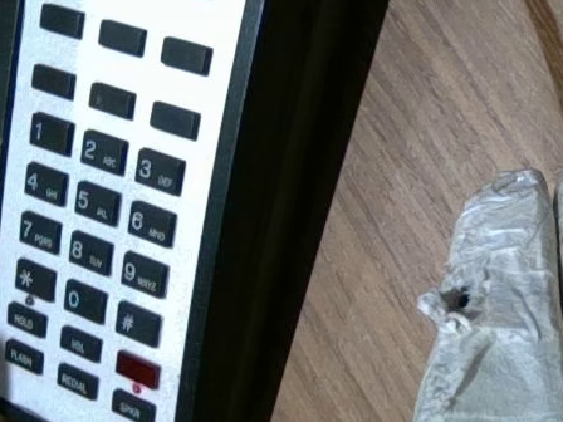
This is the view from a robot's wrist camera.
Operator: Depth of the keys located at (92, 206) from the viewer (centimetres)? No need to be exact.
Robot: 25 centimetres
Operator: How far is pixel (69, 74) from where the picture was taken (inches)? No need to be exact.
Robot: 10 inches
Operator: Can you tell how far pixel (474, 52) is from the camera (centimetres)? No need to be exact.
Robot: 22 centimetres
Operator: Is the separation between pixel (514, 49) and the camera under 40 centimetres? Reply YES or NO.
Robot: YES
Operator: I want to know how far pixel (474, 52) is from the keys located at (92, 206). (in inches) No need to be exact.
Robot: 5 inches
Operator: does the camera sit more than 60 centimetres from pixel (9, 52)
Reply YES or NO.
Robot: NO
